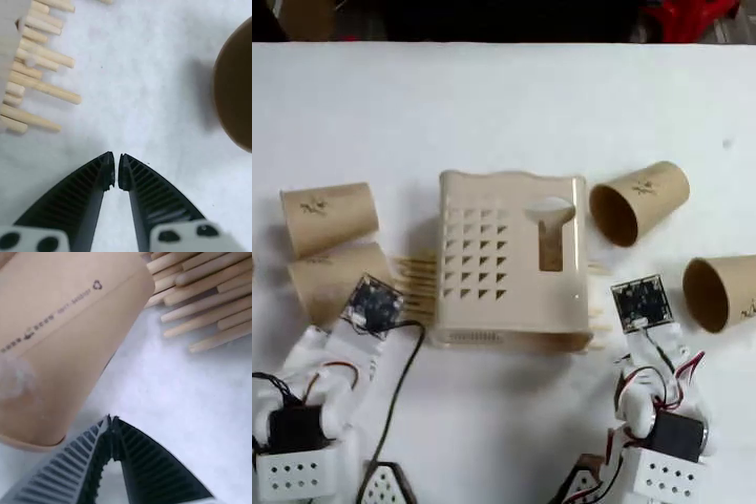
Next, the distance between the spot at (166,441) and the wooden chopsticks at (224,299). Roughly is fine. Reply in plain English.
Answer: Just about 8 cm.
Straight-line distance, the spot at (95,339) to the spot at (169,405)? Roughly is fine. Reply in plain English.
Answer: They're about 5 cm apart.
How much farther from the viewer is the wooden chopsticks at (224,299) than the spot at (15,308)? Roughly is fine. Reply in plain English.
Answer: By about 3 cm.
